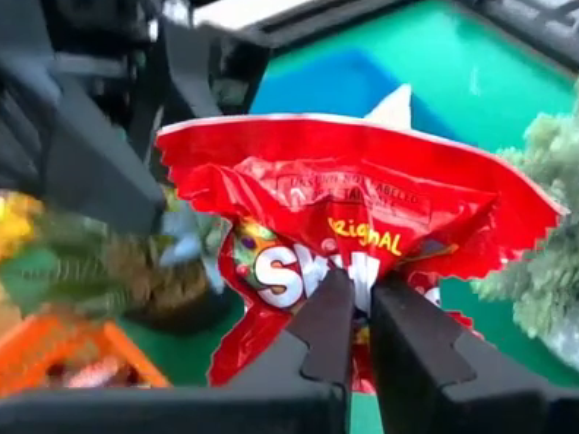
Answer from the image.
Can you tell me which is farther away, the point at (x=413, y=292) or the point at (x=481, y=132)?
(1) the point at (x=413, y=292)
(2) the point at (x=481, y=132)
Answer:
(2)
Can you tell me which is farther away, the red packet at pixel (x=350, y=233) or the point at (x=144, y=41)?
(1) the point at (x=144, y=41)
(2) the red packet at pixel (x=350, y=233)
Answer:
(1)
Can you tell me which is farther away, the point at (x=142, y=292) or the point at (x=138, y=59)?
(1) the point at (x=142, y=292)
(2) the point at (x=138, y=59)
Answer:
(1)
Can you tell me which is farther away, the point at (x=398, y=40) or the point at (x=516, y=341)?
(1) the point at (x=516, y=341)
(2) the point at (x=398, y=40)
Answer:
(2)
